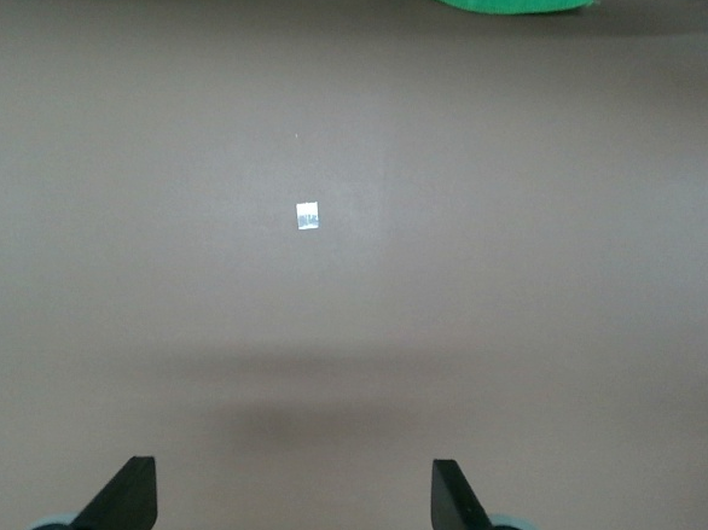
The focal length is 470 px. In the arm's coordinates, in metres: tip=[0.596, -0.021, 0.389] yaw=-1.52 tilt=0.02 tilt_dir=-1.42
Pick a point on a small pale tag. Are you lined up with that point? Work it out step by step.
Small pale tag: at (308, 217)
Spot straight below the gripper: (311, 314)
Gap right in the image ≈ 0.000 m
Gap up in the image ≈ 0.115 m
Image right, in the arm's axes = (cos(yaw), sin(yaw)) = (cos(-1.52), sin(-1.52)) = (0.051, -0.999)
Image up, in the arm's axes = (-sin(yaw), cos(yaw)) = (0.999, 0.051)
Move = gap right × image right + gap up × image up = 0.000 × (0.051, -0.999) + 0.115 × (0.999, 0.051) = (0.115, 0.006) m
Goal = tip + move = (0.596, -0.021) + (0.115, 0.006) = (0.711, -0.015) m
Length of the move = √(0.115² + 0.006²) = 0.115 m
Lined up (within 0.02 m)? 0.115 ≥ 0.02, so no
